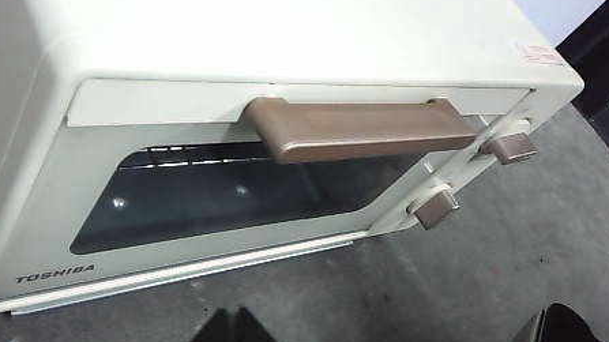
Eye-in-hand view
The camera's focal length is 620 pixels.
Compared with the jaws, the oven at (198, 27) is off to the left.
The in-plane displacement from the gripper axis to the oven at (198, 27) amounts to 1 cm left and 4 cm up.
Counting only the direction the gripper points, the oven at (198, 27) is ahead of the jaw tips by 13 cm.
